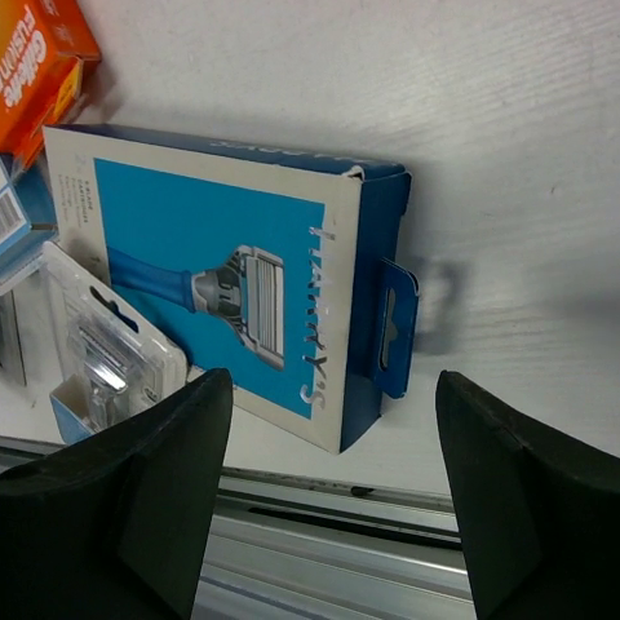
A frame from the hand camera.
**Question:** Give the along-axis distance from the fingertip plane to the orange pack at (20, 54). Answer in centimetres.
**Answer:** Around 18.9 centimetres.

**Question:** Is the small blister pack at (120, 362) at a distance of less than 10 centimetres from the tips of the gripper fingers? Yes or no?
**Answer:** No.

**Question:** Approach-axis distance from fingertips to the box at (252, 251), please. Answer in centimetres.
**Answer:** Around 6.6 centimetres.

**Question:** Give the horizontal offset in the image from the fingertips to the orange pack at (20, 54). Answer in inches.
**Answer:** 6.4 inches to the left.

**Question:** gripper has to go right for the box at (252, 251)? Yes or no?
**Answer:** No.

